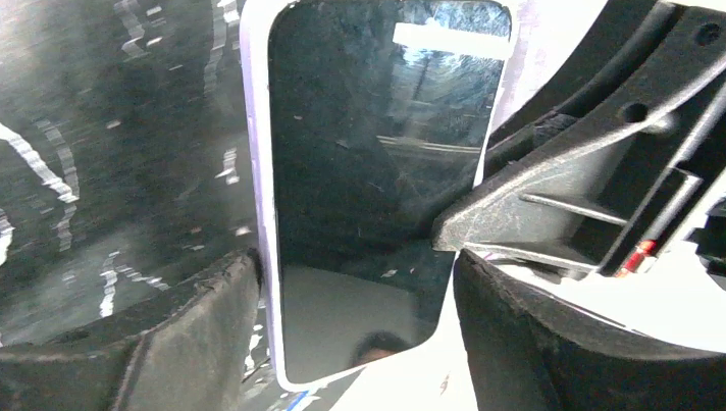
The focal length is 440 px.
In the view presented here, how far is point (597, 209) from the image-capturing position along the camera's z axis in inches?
6.65

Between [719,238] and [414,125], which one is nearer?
[414,125]

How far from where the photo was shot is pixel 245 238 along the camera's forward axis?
0.691ft

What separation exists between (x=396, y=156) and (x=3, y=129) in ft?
0.35

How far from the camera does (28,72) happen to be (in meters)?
0.11

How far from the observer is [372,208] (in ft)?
0.45

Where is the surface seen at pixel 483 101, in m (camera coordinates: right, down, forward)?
(0.036, -0.031, 0.132)

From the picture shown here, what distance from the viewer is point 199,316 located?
3.69 inches

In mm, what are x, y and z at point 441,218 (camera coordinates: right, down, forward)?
(26, 4, 150)

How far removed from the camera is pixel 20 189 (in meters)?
0.12

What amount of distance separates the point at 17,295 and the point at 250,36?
107mm

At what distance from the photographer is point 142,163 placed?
15.1 centimetres

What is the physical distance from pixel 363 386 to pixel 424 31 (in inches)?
15.25

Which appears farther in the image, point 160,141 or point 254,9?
point 160,141

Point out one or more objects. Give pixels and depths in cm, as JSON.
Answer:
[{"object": "phone case", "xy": [256, 154], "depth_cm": 11.8}]

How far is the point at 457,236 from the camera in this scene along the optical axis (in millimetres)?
155

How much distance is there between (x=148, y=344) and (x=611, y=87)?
0.562 ft

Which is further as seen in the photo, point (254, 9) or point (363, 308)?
point (363, 308)
